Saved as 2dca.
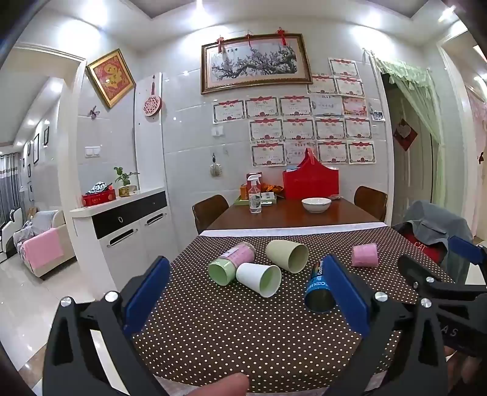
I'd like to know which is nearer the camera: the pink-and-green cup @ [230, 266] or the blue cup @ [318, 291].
the blue cup
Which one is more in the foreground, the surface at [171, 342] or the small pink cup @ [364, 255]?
Should be the surface at [171, 342].
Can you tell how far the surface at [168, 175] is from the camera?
166.9 centimetres, roughly.
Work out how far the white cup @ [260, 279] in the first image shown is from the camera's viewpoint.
Approximately 35.6 centimetres.
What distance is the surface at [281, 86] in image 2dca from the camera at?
Around 133.1 centimetres.
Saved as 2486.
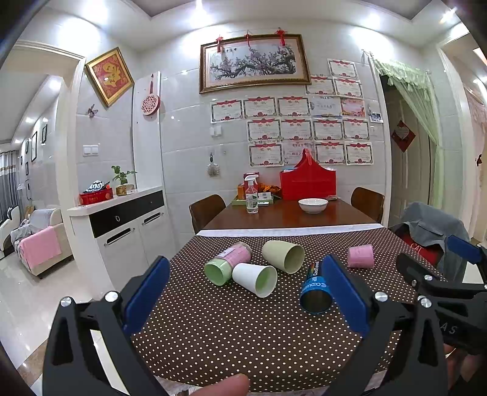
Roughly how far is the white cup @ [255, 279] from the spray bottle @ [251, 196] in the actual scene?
Straight line: 72.1 centimetres.
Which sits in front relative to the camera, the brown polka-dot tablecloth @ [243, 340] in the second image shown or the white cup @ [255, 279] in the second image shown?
The brown polka-dot tablecloth, by the look of it.
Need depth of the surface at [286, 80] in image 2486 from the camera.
129.6 centimetres, roughly.
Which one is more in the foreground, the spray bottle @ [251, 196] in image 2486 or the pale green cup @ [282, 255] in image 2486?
The pale green cup, by the look of it.
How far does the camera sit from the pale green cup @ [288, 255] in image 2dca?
43.3 centimetres from the camera.
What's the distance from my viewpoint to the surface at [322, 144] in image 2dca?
It's roughly 139.4 centimetres from the lens.
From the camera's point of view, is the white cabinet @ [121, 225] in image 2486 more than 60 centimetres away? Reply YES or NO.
YES.
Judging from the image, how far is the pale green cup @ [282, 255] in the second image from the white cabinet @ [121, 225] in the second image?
Estimated: 116.5 centimetres.
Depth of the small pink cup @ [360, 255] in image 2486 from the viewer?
That's 40.2 centimetres.
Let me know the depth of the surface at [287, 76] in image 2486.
That's 129.1 centimetres.
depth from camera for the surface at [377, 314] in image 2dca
Maybe 5.3 centimetres.
